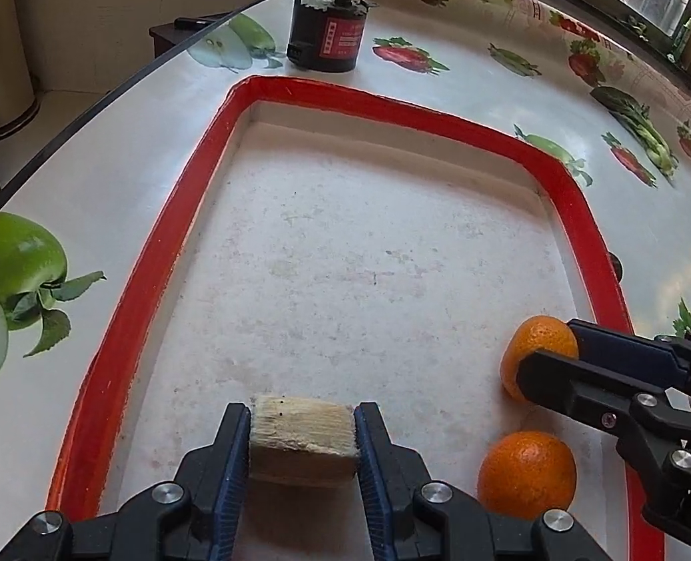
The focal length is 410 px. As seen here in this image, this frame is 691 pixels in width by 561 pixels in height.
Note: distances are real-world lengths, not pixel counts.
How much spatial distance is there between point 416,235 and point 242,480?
0.140 metres

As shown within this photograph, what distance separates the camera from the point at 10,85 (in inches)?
45.05

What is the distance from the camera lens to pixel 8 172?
1.133m

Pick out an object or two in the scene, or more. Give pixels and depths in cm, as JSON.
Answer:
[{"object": "pale beige block", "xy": [302, 438], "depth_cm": 10.1}, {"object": "red-rimmed white tray", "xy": [162, 244], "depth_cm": 13.4}]

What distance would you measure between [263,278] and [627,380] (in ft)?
0.453

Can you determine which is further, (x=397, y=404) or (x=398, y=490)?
(x=397, y=404)

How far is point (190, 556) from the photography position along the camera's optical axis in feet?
0.195

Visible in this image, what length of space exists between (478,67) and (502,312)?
13.07 inches

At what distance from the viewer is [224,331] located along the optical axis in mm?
145

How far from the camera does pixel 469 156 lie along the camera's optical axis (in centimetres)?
24.0

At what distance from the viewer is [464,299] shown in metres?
0.180

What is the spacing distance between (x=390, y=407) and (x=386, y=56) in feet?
1.083

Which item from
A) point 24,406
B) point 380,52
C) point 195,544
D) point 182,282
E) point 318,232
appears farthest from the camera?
point 380,52

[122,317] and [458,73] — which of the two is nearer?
[122,317]

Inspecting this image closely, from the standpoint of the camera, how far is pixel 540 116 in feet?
1.146

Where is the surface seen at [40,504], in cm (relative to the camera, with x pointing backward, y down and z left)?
(-9.0, 7.1, 9.6)

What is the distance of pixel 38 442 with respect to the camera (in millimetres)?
102

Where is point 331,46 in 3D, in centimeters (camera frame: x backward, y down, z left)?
(-28.0, -18.0, 0.6)
